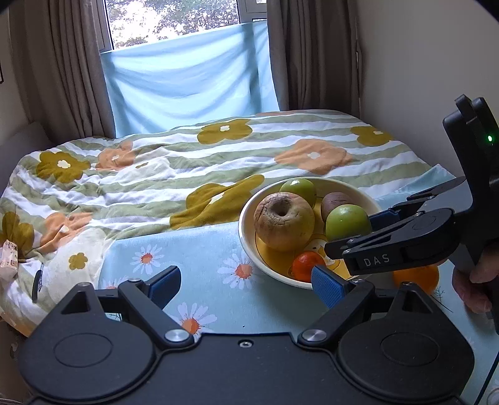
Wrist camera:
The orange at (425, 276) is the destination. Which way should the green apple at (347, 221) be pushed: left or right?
right

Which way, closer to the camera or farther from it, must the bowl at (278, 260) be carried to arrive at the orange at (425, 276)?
closer

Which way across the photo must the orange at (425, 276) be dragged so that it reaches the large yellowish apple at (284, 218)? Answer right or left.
left

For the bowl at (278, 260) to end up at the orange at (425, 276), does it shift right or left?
right

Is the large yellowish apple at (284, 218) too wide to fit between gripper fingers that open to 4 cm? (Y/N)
Y

